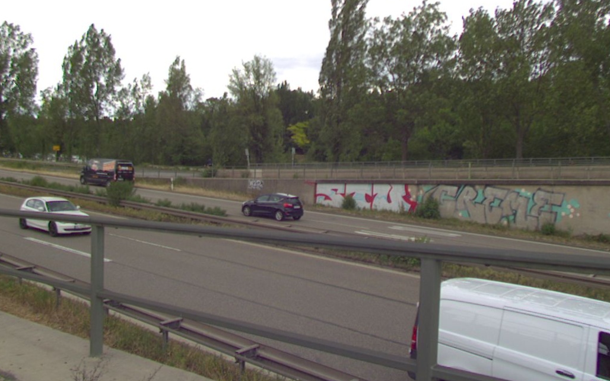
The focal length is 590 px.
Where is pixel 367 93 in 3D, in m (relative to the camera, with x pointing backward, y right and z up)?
(-48.95, 5.05, 7.80)

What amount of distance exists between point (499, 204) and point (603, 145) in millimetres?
16995

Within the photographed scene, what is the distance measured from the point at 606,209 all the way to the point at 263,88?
40038 mm

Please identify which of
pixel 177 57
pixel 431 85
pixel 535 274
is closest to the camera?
pixel 535 274

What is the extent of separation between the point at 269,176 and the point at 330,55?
12.7m

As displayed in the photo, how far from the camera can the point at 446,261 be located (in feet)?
67.3

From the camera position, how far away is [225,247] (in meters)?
24.1

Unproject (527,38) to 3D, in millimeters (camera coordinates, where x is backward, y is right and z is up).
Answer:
(-40644, 15006, 10015)

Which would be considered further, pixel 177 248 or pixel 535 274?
pixel 177 248

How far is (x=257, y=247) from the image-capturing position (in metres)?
24.5

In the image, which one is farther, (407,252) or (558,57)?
(558,57)

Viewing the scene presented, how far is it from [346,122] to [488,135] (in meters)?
13.0

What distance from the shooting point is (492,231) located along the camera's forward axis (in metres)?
32.7

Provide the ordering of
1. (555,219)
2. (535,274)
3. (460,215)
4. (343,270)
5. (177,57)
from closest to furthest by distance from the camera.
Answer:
(535,274)
(343,270)
(555,219)
(460,215)
(177,57)

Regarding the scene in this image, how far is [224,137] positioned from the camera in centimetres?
6944

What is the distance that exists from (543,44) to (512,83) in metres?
2.98

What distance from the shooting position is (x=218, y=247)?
24.0m

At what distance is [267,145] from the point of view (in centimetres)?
6486

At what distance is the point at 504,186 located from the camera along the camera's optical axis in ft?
112

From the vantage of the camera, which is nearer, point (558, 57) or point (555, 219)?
point (555, 219)

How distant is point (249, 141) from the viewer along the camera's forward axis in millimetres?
63530

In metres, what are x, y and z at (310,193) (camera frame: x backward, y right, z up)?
(-42.55, 0.35, -0.21)

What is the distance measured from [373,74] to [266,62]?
63.1 ft
